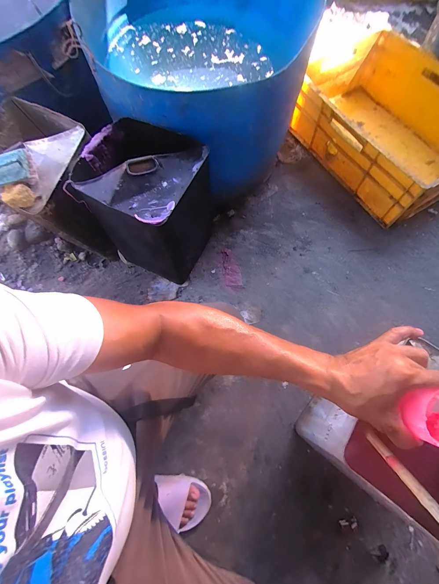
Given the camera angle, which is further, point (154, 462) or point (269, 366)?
point (154, 462)

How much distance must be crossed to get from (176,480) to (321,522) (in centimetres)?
35.9

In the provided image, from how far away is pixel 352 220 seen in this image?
3.022ft

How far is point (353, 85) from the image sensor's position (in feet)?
3.450

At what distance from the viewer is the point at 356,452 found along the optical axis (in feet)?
2.051

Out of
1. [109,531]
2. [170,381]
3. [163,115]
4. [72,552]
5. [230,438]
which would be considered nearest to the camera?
[72,552]

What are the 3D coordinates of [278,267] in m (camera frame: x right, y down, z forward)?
(0.194, -0.081, 0.887)

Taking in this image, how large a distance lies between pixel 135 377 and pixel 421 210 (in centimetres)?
102.6

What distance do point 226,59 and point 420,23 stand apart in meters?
1.081

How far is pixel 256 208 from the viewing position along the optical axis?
3.172 ft

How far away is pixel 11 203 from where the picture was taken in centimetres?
56.1

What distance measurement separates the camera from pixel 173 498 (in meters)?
0.629

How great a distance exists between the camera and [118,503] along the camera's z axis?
318mm

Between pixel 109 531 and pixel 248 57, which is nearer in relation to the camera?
pixel 109 531

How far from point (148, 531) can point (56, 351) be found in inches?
13.84

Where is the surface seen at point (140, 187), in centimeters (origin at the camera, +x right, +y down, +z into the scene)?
(-16.6, -22.1, 57.0)

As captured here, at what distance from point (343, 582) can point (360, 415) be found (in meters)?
0.600

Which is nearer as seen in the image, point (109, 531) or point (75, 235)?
point (109, 531)

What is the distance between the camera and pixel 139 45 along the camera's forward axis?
0.778 m

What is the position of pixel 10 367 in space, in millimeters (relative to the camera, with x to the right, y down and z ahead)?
(-160, 58, 208)

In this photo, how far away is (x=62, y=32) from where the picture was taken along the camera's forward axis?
0.629m

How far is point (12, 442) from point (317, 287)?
80.4 cm

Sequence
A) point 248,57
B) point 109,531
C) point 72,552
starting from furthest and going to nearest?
point 248,57
point 109,531
point 72,552
